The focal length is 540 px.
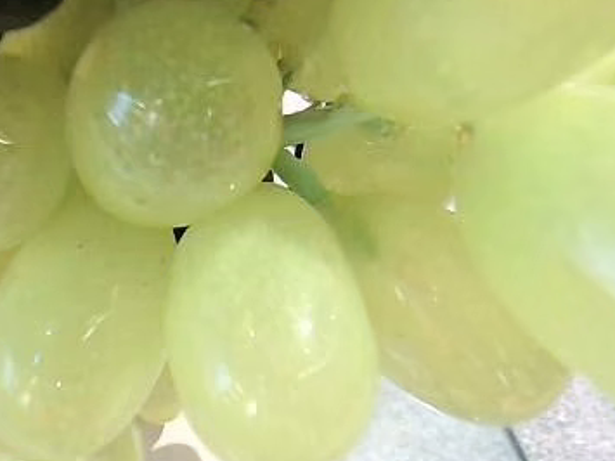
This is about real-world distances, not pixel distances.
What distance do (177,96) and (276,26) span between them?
3.3 centimetres

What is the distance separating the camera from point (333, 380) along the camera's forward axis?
0.071 meters

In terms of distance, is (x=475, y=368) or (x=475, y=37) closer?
(x=475, y=37)

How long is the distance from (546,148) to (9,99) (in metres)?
0.067

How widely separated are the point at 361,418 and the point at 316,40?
55mm

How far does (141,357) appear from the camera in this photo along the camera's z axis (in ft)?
0.245

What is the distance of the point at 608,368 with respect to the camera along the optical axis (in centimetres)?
7.4

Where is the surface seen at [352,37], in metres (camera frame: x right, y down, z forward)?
(0.006, -0.025, 0.075)

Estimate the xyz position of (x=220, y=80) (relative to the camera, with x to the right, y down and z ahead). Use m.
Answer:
(-0.011, -0.019, 0.069)

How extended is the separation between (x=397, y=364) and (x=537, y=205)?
3.2 cm

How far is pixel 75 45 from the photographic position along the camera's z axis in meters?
0.076

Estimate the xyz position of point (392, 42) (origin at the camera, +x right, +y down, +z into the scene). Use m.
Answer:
(0.010, -0.022, 0.069)

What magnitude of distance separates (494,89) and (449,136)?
1.4cm

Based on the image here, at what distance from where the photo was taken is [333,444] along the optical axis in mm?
73

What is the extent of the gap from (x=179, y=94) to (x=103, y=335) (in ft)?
0.111

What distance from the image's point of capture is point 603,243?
0.069 meters

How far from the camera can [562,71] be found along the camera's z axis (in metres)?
0.068

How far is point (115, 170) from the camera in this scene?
6.6 centimetres

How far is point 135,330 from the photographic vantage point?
0.074 metres
